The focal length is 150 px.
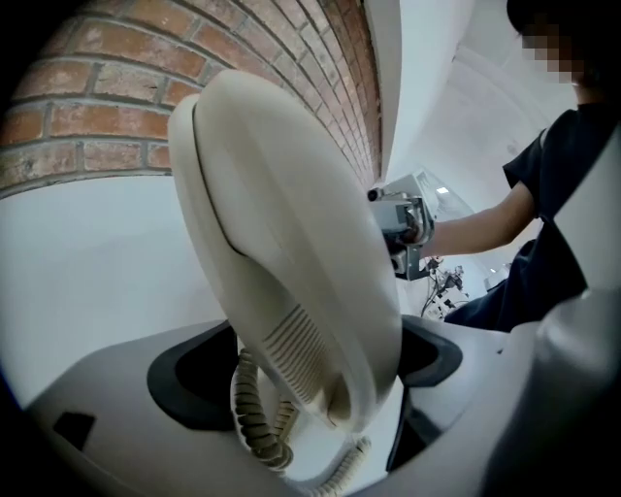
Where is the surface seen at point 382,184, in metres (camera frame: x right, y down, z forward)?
(1.295, -1.140, 2.422)

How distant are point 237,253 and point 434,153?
335.9 centimetres

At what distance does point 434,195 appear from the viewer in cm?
17.2

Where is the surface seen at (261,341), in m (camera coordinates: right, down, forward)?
(-0.020, 0.037, 0.050)

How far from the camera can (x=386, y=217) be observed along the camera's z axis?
12.6 centimetres

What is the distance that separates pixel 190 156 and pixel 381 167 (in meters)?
2.251

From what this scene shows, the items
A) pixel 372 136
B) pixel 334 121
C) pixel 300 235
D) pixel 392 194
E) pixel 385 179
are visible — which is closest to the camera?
pixel 300 235

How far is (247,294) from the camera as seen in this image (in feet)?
0.156

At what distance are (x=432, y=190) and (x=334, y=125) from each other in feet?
1.896

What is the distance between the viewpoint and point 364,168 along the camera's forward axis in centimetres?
129.8

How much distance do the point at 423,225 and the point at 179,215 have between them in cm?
33.6

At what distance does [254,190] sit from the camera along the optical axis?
0.116 feet

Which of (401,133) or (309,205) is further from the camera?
(401,133)

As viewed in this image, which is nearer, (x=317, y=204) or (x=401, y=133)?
(x=317, y=204)

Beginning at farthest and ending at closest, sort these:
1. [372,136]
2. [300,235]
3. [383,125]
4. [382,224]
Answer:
[372,136]
[383,125]
[382,224]
[300,235]

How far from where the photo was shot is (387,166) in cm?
154.4

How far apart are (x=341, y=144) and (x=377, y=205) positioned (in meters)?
0.769

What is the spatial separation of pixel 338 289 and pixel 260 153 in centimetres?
4.2

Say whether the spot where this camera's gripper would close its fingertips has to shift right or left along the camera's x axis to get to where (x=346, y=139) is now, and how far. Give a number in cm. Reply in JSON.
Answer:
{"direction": "right", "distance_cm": 18.3}

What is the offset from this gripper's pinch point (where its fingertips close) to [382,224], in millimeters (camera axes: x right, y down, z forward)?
(56, -74, 15)

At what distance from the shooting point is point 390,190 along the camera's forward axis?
0.186m

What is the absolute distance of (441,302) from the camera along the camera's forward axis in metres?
2.137

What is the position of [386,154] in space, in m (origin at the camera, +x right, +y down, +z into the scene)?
(0.759, -0.940, 1.256)

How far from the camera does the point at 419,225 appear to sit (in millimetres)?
151

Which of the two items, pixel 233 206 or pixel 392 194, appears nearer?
pixel 233 206

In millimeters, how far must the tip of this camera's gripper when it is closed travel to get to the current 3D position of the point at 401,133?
1453

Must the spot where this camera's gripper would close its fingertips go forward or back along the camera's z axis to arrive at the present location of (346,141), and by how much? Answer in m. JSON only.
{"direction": "forward", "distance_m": 0.595}
